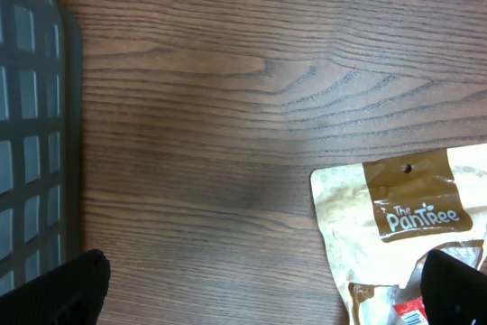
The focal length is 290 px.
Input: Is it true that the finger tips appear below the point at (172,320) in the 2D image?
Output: No.
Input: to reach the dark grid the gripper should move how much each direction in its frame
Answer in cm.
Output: Estimate: 12.3 centimetres left, 5.8 centimetres up and 7.5 centimetres forward.
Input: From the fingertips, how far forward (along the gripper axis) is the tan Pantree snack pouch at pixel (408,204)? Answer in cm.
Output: Close to 13.8 centimetres.
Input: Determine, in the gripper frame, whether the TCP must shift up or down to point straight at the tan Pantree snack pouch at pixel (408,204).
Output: In the tool frame, the vertical direction toward the tan Pantree snack pouch at pixel (408,204) is down.
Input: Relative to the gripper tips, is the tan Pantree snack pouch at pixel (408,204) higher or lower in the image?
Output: The tan Pantree snack pouch at pixel (408,204) is higher in the image.
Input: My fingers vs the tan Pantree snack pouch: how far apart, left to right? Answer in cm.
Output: 12.7 centimetres right, approximately.
